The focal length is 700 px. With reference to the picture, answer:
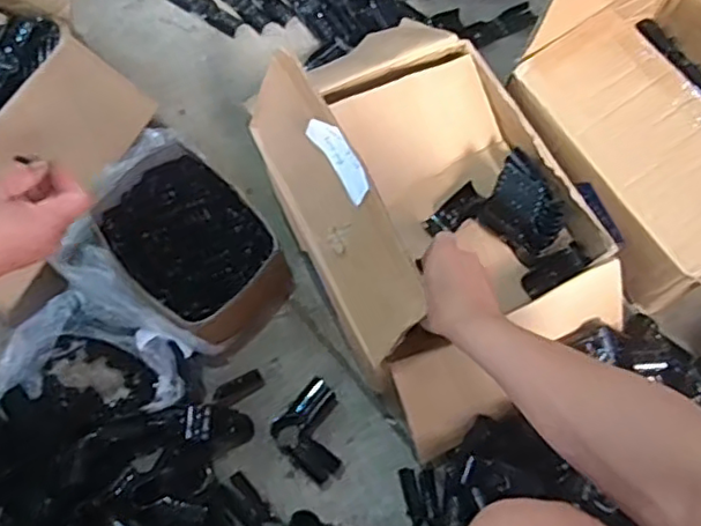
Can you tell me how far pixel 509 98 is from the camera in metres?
0.78

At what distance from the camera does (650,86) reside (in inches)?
29.47

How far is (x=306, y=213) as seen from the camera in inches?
27.99

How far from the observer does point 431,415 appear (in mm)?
699

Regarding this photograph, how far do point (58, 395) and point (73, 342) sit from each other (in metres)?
0.06

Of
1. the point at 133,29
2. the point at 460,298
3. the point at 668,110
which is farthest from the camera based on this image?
the point at 133,29

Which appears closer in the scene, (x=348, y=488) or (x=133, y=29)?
(x=348, y=488)

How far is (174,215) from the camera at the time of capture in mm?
820

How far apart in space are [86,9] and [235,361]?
1.825 ft

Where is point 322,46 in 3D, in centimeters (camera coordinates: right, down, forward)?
(-3.8, -30.6, 95.0)

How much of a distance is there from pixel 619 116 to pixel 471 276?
276mm

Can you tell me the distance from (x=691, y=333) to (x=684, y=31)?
38.9 cm

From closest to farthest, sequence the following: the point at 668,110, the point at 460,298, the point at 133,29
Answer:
the point at 460,298, the point at 668,110, the point at 133,29

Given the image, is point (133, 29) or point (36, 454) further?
point (133, 29)

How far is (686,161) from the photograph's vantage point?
730 millimetres

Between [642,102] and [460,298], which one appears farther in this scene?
[642,102]

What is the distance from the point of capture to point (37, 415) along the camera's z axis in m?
0.78

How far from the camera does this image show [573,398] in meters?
0.50

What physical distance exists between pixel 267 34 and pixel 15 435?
1.927 feet

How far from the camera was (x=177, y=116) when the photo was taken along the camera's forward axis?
0.92m

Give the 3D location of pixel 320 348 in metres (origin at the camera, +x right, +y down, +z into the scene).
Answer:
(-0.033, 0.094, 0.821)

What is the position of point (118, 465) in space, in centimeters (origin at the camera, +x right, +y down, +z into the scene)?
(-23.9, 20.4, 75.2)

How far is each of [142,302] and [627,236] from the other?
1.757 feet
